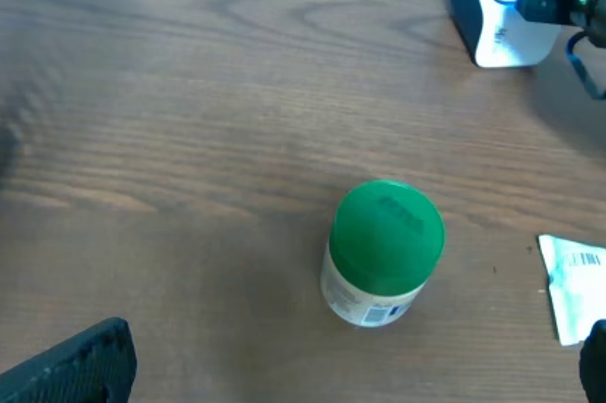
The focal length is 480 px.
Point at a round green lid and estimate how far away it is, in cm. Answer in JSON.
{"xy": [388, 229], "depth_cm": 27.0}
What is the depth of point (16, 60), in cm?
41.4
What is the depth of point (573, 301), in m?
0.34
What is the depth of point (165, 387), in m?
0.28
